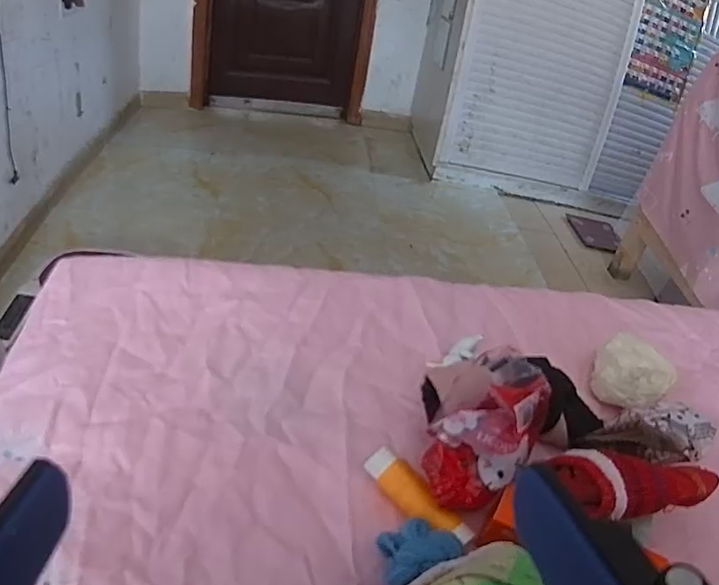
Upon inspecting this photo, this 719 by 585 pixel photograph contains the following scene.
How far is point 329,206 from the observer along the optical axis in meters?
1.985

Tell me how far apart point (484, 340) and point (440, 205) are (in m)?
1.886

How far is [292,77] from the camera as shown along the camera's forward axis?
2.613 m

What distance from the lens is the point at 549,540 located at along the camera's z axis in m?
0.089

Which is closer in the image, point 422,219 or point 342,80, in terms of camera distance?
point 422,219

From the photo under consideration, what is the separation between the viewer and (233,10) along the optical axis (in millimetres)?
2376

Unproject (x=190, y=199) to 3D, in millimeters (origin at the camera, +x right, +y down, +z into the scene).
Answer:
(-605, -343, 1870)

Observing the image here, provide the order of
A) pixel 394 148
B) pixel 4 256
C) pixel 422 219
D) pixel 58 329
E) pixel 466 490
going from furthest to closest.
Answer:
1. pixel 394 148
2. pixel 422 219
3. pixel 4 256
4. pixel 58 329
5. pixel 466 490

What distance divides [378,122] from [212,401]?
2712mm

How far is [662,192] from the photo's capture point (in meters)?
1.687

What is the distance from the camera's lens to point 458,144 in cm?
226.4

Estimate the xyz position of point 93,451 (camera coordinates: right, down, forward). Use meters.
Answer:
(-0.116, 0.070, 0.208)

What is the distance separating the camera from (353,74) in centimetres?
262.6

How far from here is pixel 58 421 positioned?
0.706 feet

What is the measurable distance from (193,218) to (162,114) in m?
1.040

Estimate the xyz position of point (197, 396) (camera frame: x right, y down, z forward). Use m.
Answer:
(-0.077, 0.050, 0.247)

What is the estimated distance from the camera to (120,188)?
1.861 metres

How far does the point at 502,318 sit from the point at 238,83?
2614 millimetres

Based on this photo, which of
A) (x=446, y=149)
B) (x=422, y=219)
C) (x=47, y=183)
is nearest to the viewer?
(x=47, y=183)

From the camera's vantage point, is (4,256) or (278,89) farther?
(278,89)

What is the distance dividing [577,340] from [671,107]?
244.9cm

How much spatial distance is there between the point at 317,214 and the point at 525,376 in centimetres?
175.4

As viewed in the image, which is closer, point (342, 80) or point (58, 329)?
point (58, 329)
